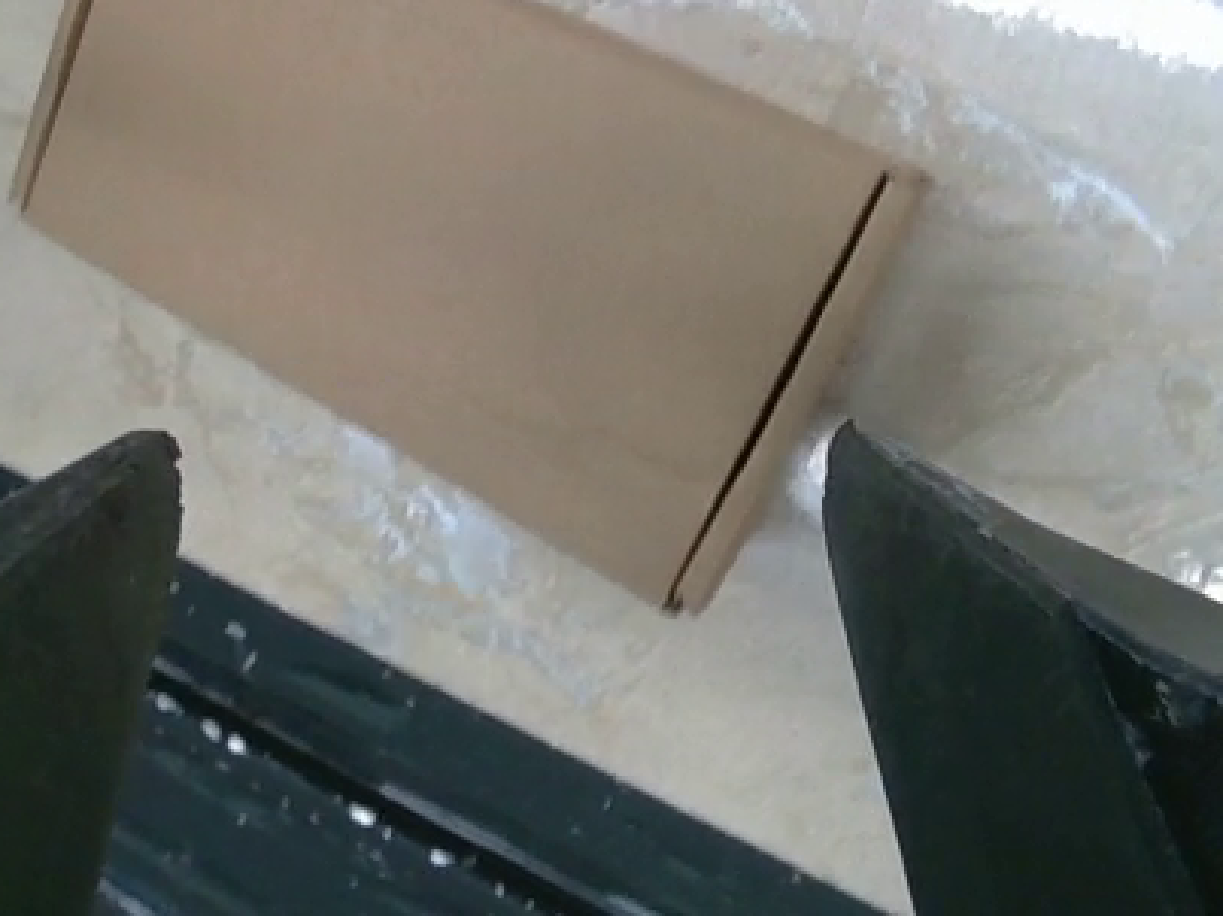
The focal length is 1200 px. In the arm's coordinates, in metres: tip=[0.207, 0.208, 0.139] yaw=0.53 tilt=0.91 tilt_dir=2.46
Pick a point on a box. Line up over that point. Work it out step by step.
Box: at (575, 268)
Spot straight below the gripper: (672, 390)
Gap right in the picture ≈ -0.018 m
Gap up in the picture ≈ 0.022 m
Picture right, in the arm's axes = (cos(yaw), sin(yaw)) = (cos(0.53), sin(0.53)) = (0.863, 0.506)
Picture up, in the arm's axes = (-sin(yaw), cos(yaw)) = (-0.506, 0.863)
Move = gap right × picture right + gap up × picture up = -0.018 × (0.863, 0.506) + 0.022 × (-0.506, 0.863) = (-0.027, 0.010) m
New position = tip + move = (0.207, 0.208) + (-0.027, 0.010) = (0.180, 0.218) m
Length of the move = √((-0.027)² + 0.010²) = 0.029 m
Lined up before the move (within 0.02 m)? 0.029 ≥ 0.02, so no
